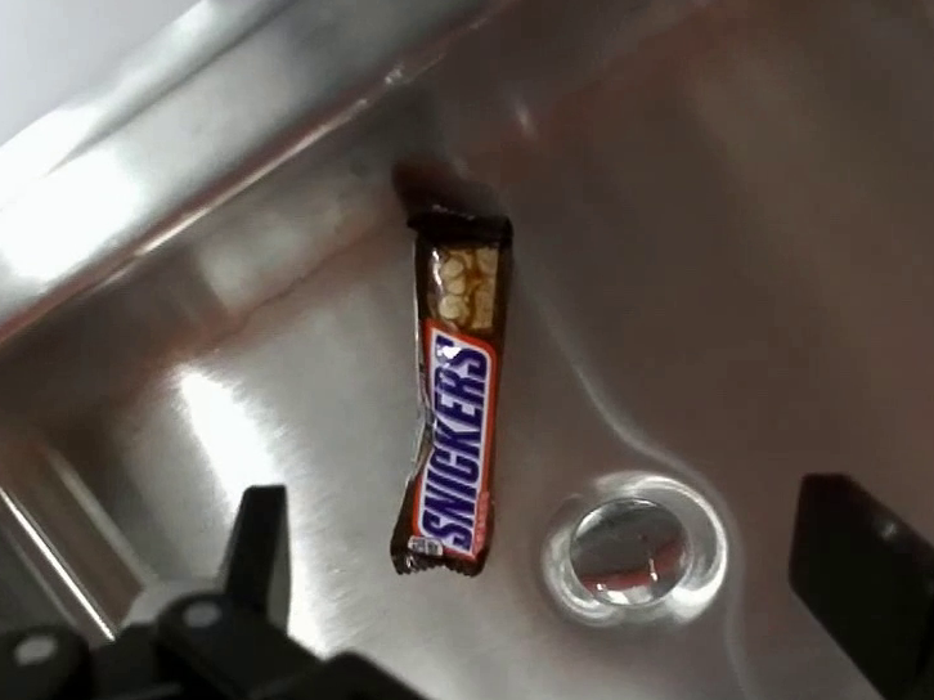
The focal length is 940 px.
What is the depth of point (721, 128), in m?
0.304
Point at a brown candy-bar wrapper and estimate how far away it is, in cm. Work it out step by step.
Position in the image: (462, 243)
Edges: (442, 566), (461, 214)
Span in the image = sqrt((461 - 442)^2 + (566 - 214)^2) = 353 px
Actual span: about 12.5 cm
Depth = focal length * actual span / span in the image = 940 * 12.5 / 353 = 33.3 cm
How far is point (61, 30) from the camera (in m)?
0.313
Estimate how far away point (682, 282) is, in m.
0.321
